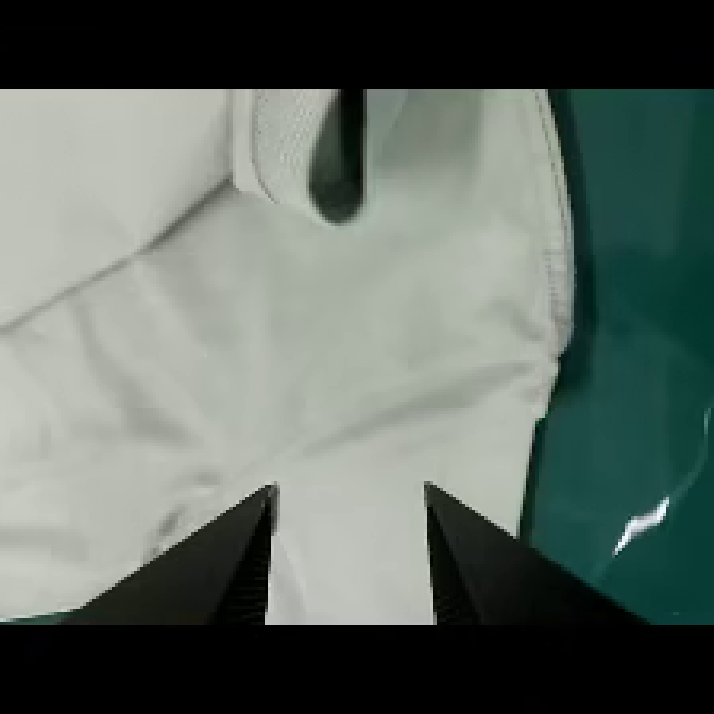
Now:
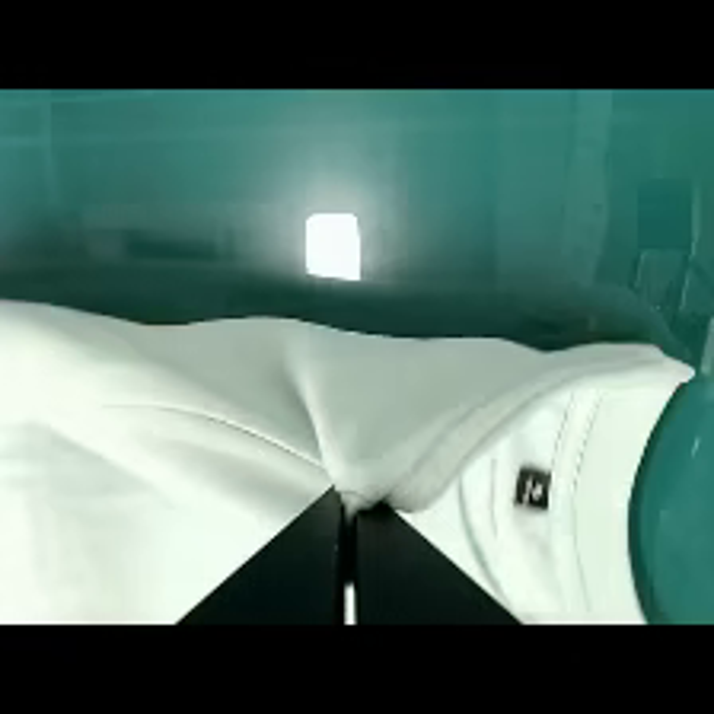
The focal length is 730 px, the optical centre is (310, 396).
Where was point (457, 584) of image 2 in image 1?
on the gripper
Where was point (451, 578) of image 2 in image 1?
on the gripper
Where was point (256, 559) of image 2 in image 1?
on the gripper
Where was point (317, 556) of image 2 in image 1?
on the gripper
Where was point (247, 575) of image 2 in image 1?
on the gripper
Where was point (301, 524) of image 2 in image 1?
on the gripper
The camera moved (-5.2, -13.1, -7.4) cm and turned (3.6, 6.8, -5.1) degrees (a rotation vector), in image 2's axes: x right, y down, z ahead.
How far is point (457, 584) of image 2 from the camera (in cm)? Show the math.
Same point in image 1: it moves with the camera, so can't triangulate
Depth ≈ 11.5 cm
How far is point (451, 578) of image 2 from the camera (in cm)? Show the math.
Same point in image 1: it moves with the camera, so can't triangulate
Depth ≈ 11.7 cm
